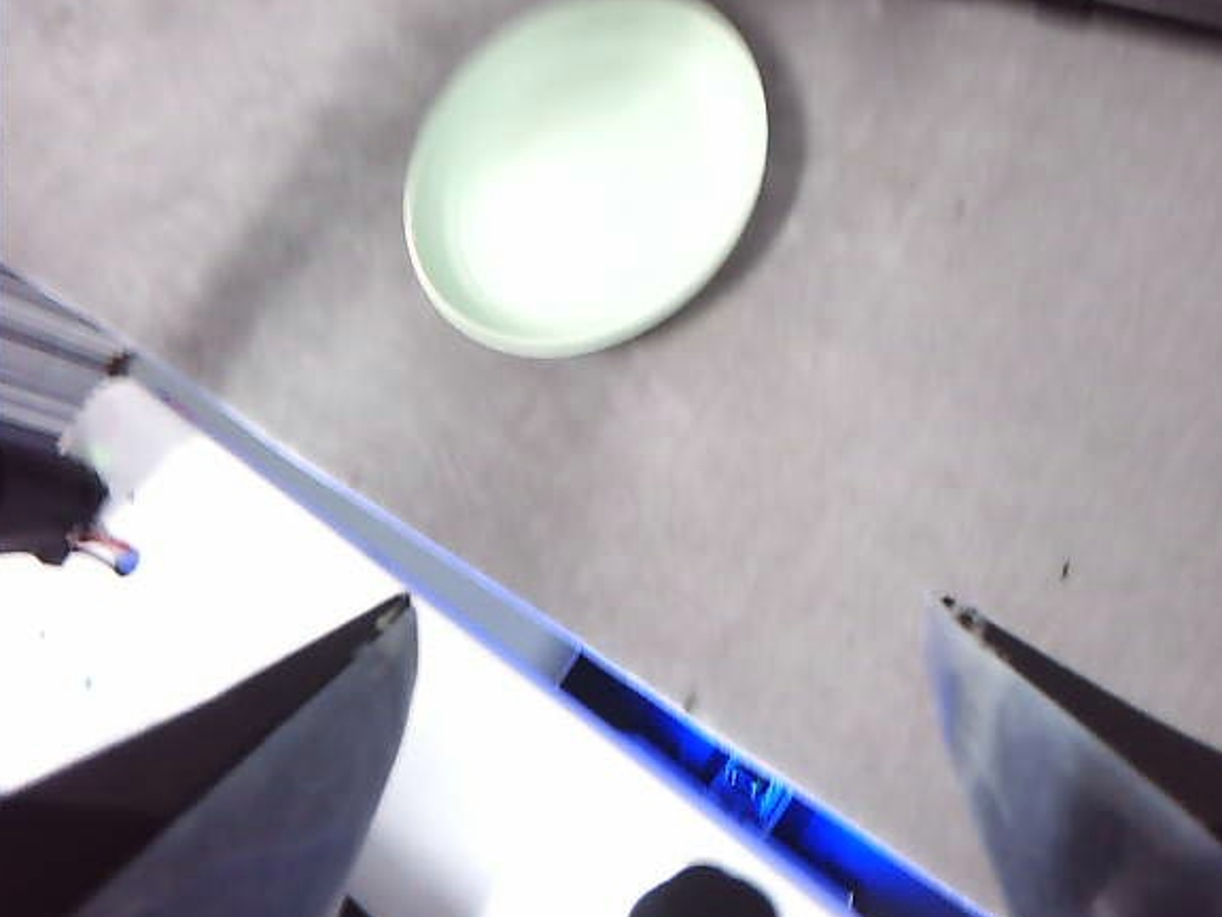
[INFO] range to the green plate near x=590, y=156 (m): 0.504
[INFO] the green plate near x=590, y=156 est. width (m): 0.198
